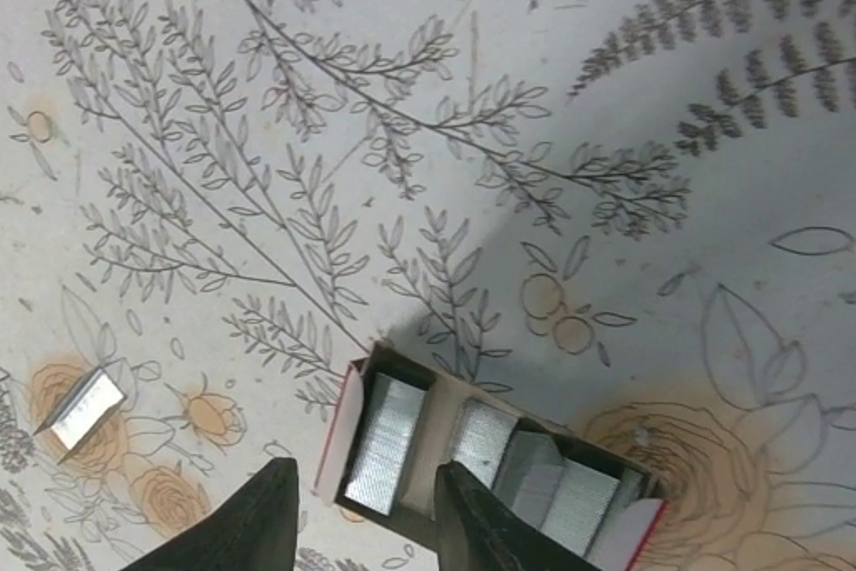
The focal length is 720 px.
the small cardboard box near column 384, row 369 L-R distance from jaws (inches; positive means right) = 0.2
